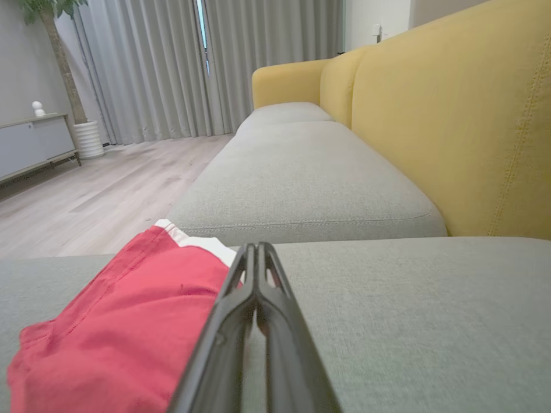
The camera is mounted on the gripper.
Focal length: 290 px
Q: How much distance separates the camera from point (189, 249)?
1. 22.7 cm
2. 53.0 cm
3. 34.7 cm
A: 1.
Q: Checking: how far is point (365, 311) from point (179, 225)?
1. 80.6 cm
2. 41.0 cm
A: 2.
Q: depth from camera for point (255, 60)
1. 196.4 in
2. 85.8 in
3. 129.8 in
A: 3.
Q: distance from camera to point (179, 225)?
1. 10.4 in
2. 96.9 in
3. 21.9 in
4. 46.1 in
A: 3.
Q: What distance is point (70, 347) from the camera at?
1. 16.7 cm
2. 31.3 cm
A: 1.
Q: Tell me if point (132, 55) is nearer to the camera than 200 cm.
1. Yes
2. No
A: 2.
